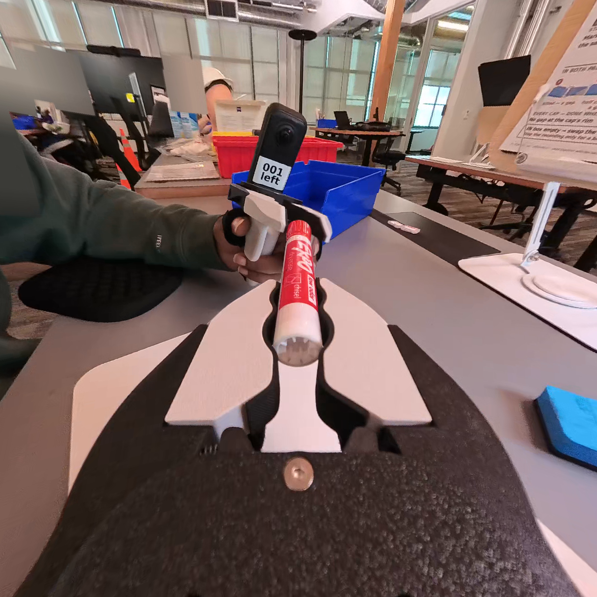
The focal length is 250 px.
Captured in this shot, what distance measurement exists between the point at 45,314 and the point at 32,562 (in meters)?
1.637

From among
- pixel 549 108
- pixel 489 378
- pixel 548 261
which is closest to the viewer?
pixel 489 378

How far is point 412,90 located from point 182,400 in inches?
263.45

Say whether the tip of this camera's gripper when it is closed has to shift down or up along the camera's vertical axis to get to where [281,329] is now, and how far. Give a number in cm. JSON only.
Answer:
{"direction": "down", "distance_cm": 1.9}

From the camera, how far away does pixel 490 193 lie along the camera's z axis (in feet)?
5.139

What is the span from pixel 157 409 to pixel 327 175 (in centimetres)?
70.1

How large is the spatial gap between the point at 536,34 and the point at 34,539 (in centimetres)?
594.1

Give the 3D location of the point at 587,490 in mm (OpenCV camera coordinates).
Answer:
(188, 125, 163)

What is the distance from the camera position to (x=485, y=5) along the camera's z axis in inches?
134.16

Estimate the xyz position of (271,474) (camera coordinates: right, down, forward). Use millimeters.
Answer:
(-5, 35, 49)

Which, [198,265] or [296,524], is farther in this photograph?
[198,265]

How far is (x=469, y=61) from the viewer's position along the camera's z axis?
12.346 ft

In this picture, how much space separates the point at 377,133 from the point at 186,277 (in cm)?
334.1

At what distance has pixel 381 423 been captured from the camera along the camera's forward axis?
0.062 metres

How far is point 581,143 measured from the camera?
28.2 centimetres

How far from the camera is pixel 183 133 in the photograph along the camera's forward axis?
143.7 cm

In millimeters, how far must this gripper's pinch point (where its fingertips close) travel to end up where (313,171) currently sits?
628

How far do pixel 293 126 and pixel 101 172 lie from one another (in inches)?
191.11

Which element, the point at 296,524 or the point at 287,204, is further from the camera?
the point at 287,204

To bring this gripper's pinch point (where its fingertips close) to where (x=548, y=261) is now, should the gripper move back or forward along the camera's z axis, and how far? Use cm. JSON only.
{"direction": "forward", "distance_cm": 30.2}

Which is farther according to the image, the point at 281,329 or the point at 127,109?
the point at 127,109

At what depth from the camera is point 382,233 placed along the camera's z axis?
52.7 centimetres

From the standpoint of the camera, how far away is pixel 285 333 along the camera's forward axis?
0.086m

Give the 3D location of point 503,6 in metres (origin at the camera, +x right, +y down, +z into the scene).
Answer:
(2.830, -4.030, 3.462)

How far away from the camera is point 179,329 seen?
27.4cm

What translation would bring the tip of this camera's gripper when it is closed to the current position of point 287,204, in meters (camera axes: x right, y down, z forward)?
(-0.011, -0.092, 0.122)

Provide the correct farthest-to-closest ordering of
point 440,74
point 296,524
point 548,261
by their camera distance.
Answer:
point 440,74
point 548,261
point 296,524
